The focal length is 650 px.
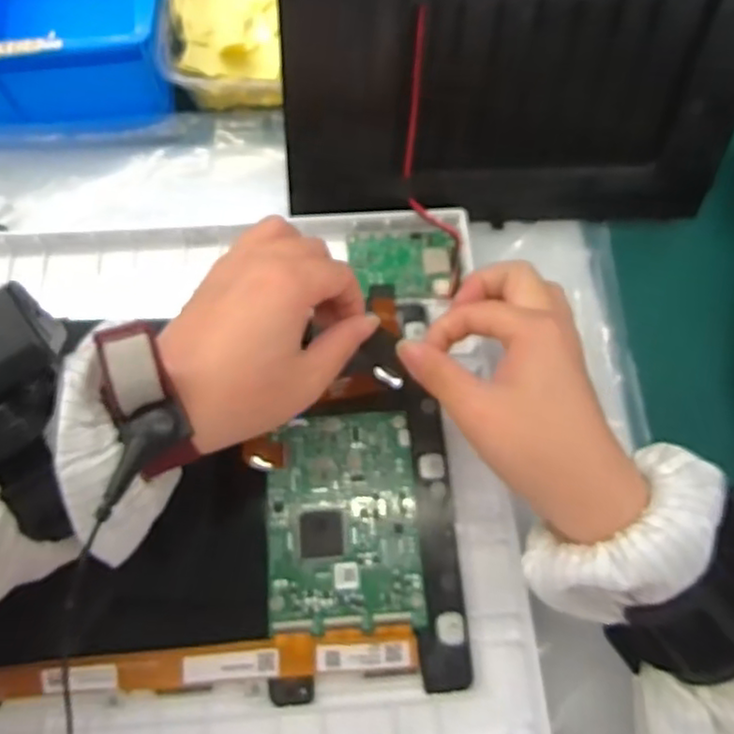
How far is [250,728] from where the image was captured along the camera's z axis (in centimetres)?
31.0

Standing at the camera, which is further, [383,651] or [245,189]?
[245,189]

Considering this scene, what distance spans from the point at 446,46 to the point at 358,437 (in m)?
0.195

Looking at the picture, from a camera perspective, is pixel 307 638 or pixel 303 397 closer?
pixel 303 397

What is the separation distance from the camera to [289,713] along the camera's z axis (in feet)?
1.018

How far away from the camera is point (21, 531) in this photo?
23.7cm

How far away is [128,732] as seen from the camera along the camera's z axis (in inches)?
12.07

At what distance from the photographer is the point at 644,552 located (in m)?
0.240

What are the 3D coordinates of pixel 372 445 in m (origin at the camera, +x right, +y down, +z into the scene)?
(0.002, 0.035, 0.332)

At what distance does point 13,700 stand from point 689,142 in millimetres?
420

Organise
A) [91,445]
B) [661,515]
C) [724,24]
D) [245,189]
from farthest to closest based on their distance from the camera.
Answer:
[245,189] → [724,24] → [661,515] → [91,445]

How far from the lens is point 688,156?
0.348 metres

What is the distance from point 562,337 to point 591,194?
0.136 meters

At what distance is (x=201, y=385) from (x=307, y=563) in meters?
0.116

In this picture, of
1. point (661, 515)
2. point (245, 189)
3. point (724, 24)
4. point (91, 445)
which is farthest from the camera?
point (245, 189)

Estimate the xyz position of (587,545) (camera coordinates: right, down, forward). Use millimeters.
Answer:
(81, 62, 257)

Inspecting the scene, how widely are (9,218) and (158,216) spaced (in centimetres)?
8.4

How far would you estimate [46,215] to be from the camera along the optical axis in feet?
1.212

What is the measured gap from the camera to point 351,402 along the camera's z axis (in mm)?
337

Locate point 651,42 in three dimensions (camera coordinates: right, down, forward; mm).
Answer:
(139, -159, 298)

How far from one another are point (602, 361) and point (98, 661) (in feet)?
0.927

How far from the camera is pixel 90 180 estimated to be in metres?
0.370
